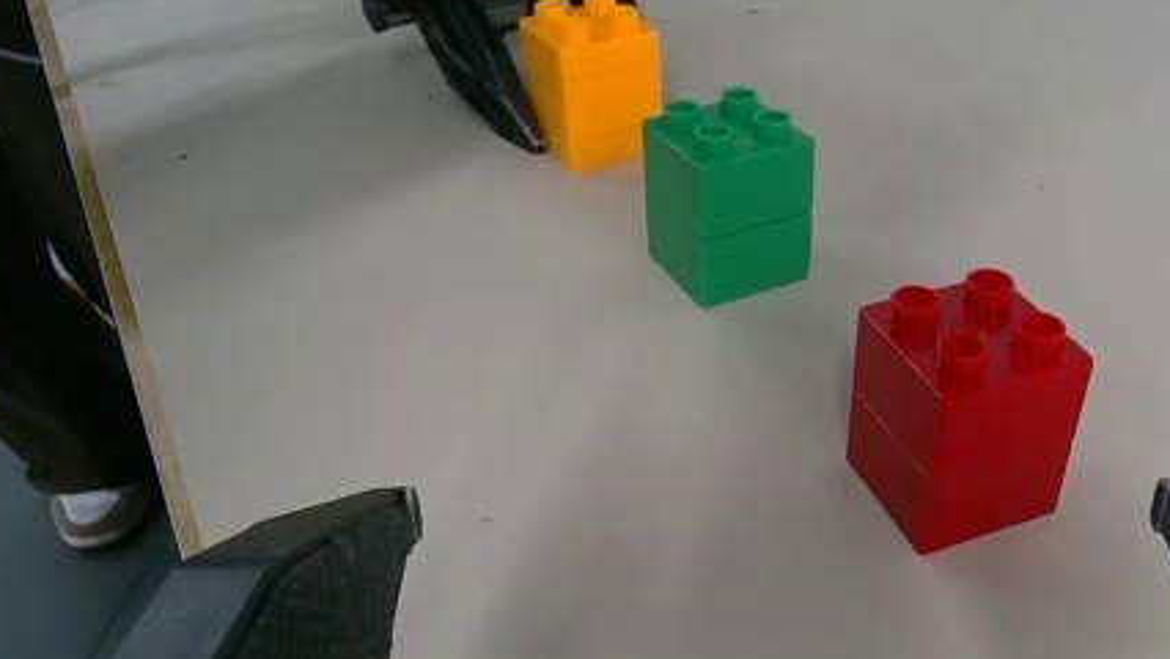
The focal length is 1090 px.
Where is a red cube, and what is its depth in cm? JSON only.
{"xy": [968, 377], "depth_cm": 17.9}
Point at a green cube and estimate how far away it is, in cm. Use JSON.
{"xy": [723, 166], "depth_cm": 24.4}
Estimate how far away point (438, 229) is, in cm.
29.6
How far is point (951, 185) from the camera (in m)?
0.31
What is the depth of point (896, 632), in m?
0.19
